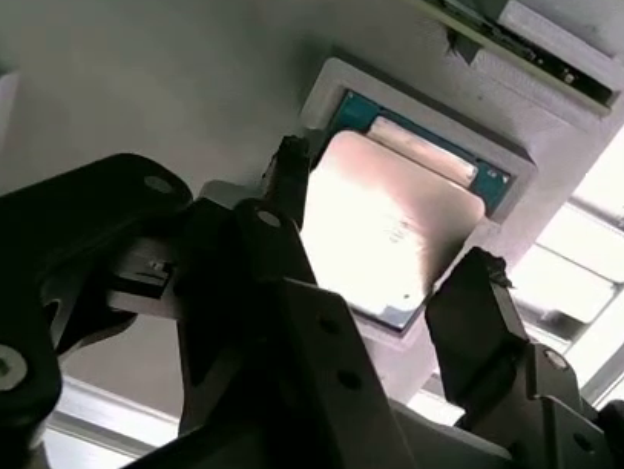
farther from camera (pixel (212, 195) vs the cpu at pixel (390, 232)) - The cpu at pixel (390, 232)
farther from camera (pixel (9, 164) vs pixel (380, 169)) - Pixel (9, 164)
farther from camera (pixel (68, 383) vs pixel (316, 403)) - Pixel (68, 383)
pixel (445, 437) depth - 85 mm
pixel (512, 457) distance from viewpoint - 90 mm
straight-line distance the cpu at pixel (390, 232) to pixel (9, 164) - 104 mm
